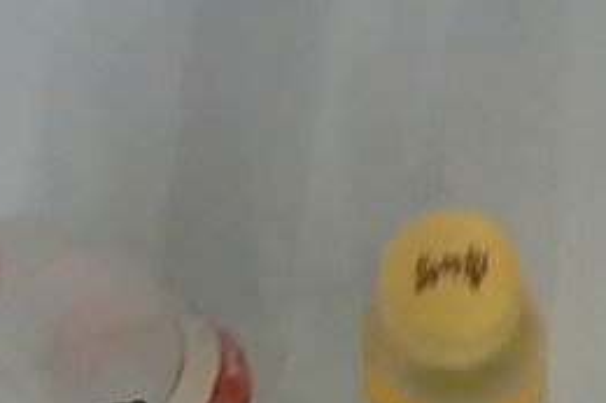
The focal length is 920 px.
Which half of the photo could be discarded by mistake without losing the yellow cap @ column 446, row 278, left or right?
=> Left
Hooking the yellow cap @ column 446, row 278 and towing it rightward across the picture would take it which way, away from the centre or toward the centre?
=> Away from the centre
